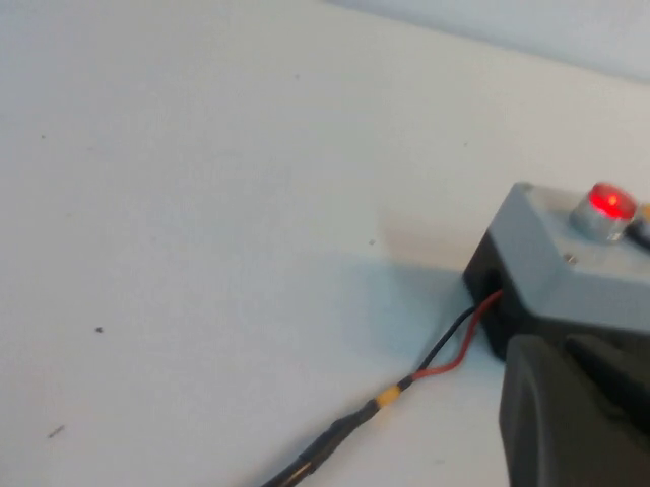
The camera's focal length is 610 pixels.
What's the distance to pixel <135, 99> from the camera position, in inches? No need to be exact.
approximately 18 inches
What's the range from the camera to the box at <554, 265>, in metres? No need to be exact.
approximately 0.29 metres
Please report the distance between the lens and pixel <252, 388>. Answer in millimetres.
approximately 280 millimetres
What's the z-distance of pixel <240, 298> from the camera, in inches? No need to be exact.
approximately 13 inches
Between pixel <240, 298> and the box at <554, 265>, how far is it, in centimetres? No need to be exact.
approximately 16 centimetres
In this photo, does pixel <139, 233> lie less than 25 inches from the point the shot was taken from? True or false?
true
